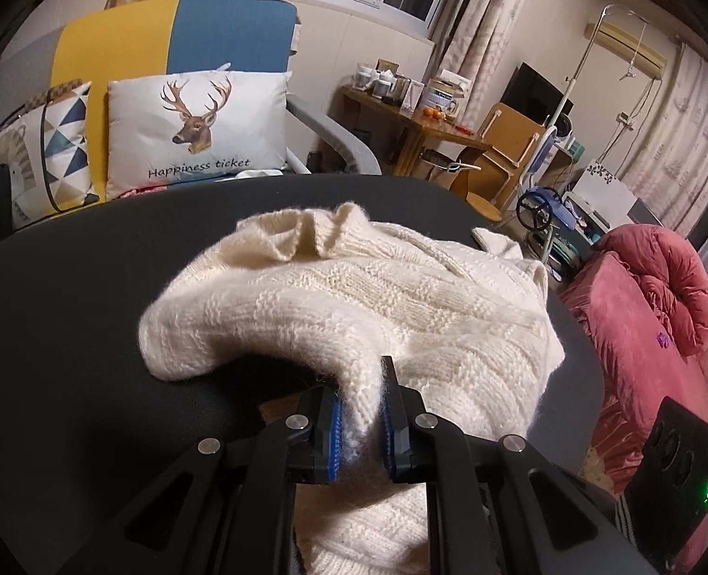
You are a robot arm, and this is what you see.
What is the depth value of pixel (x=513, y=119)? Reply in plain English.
In this image, the depth of pixel (x=513, y=119) is roughly 1456 millimeters.

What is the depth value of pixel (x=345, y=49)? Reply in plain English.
In this image, the depth of pixel (x=345, y=49) is roughly 903 millimeters.

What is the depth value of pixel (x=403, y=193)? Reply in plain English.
In this image, the depth of pixel (x=403, y=193) is roughly 479 millimeters.

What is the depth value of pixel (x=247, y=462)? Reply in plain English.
In this image, the depth of pixel (x=247, y=462) is roughly 65 millimeters.

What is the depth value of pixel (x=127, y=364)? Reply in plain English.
In this image, the depth of pixel (x=127, y=364) is roughly 173 millimeters.

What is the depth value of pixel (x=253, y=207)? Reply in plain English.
In this image, the depth of pixel (x=253, y=207) is roughly 339 millimeters.

